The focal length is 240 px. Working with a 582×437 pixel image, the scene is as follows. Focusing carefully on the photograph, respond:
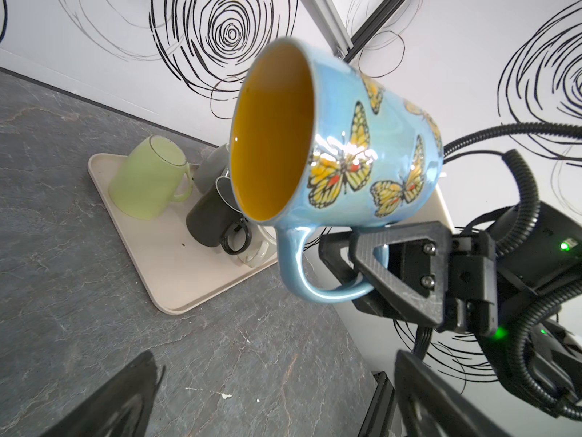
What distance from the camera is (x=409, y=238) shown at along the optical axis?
0.553ft

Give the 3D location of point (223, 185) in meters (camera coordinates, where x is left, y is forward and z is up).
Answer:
(0.118, 0.416, 0.054)

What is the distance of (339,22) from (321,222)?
0.69 m

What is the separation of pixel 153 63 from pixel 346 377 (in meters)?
0.73

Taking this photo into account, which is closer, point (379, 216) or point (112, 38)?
point (379, 216)

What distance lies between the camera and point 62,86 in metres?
0.42

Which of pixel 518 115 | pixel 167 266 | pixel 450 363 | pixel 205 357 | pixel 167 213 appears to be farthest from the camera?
pixel 450 363

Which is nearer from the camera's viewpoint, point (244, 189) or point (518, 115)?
point (244, 189)

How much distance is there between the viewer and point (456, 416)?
66mm

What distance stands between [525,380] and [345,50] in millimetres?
753

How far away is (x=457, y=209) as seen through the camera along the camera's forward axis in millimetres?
600

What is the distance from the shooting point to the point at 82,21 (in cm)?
38.1

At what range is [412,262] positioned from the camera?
0.582 feet

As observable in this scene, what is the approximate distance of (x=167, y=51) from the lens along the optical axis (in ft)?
1.59

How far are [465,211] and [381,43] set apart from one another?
0.48 meters

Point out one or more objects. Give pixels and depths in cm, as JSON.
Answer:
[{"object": "butterfly mug", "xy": [345, 146], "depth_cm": 10.6}]

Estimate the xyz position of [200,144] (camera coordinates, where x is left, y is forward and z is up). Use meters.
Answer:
(0.244, 0.641, 0.185)

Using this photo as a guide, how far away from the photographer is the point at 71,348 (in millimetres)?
227
